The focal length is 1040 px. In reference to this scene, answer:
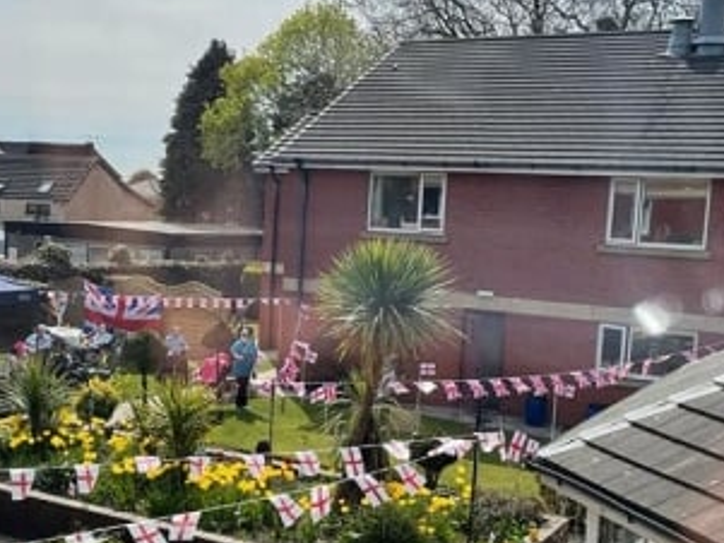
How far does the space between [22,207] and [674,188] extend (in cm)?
3851

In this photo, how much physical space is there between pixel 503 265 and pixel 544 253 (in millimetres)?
903

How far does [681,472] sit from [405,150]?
1745cm

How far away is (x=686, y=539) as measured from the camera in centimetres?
589

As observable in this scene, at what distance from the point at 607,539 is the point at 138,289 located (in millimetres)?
25953

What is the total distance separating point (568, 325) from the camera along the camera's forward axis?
852 inches

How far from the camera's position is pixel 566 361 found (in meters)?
21.7

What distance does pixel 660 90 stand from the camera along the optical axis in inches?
930

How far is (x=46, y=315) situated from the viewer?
29.0 m

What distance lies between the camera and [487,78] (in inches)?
1030

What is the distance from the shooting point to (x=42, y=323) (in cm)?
2876

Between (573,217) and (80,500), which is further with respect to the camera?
(573,217)

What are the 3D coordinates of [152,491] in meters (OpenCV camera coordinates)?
(-2.43, 2.56, 11.87)

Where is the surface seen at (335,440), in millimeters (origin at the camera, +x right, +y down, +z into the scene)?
(-407, 2551, 15679)

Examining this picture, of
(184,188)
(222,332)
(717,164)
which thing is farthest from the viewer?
(184,188)

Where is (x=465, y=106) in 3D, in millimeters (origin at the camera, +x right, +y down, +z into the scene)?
(2365, -3839, 25022)

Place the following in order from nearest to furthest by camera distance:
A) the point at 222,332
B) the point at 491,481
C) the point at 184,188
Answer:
the point at 491,481
the point at 222,332
the point at 184,188

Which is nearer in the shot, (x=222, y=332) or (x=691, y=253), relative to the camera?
(x=691, y=253)

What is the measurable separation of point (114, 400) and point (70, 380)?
3473 millimetres

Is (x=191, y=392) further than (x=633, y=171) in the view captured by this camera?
No

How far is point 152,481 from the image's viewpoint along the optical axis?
12.1 meters

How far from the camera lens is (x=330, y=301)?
589 inches

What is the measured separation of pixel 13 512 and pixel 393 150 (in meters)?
13.8
